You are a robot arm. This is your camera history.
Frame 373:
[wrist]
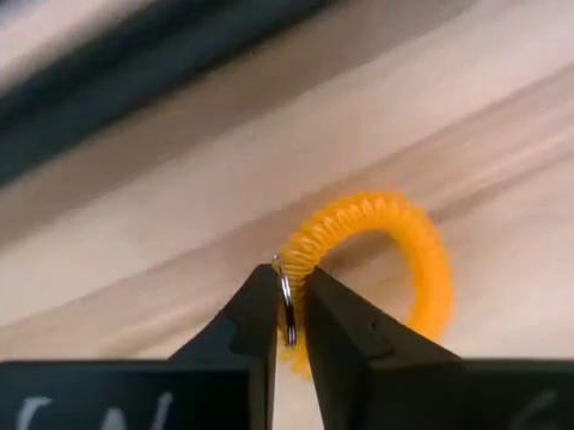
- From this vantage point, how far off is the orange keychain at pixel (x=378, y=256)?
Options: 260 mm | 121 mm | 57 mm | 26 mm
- 121 mm
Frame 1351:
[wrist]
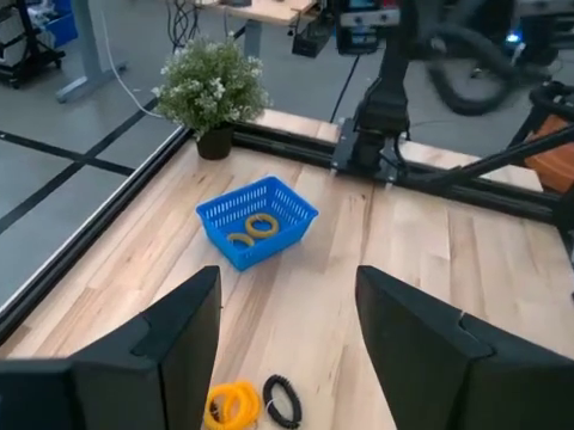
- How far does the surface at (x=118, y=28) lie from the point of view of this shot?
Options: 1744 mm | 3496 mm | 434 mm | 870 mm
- 3496 mm
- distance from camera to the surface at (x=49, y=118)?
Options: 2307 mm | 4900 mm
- 2307 mm
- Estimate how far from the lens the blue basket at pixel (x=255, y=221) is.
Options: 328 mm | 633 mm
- 633 mm
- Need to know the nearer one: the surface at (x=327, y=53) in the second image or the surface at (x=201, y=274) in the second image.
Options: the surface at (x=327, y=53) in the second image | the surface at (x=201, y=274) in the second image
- the surface at (x=201, y=274) in the second image
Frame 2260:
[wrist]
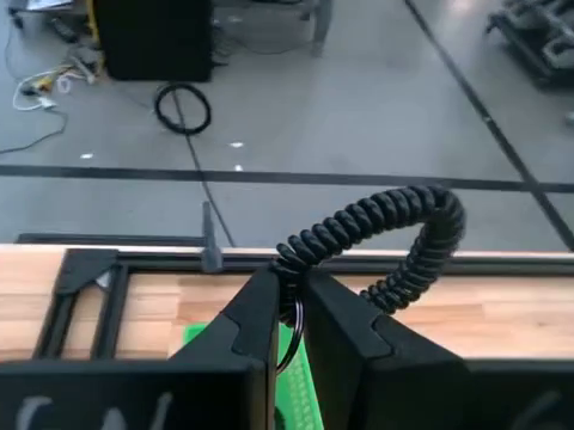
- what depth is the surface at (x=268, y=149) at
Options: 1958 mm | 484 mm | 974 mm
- 1958 mm
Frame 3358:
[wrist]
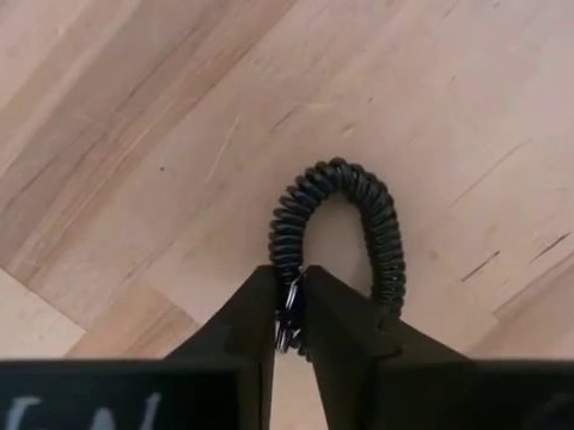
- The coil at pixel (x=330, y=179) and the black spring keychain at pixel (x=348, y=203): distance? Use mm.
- 10 mm
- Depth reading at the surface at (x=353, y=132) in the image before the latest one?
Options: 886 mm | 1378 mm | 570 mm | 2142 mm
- 2142 mm
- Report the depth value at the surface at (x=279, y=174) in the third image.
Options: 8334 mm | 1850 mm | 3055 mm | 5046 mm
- 1850 mm
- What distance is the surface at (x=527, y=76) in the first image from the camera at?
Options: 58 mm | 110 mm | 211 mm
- 110 mm
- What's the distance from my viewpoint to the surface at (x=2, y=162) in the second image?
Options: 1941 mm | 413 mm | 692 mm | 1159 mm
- 1941 mm
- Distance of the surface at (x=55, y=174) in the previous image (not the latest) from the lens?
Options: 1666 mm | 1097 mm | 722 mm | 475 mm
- 1666 mm
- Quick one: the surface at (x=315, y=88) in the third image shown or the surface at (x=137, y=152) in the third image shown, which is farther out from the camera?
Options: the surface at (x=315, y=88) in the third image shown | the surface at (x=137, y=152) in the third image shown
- the surface at (x=315, y=88) in the third image shown
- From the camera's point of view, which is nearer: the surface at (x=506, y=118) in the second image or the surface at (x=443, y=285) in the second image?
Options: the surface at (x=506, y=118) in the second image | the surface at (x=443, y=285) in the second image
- the surface at (x=443, y=285) in the second image
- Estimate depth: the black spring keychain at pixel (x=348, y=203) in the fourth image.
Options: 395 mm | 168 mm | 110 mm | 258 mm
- 110 mm
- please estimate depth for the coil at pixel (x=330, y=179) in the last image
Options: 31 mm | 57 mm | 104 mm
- 104 mm
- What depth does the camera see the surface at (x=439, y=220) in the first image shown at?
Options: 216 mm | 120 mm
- 120 mm
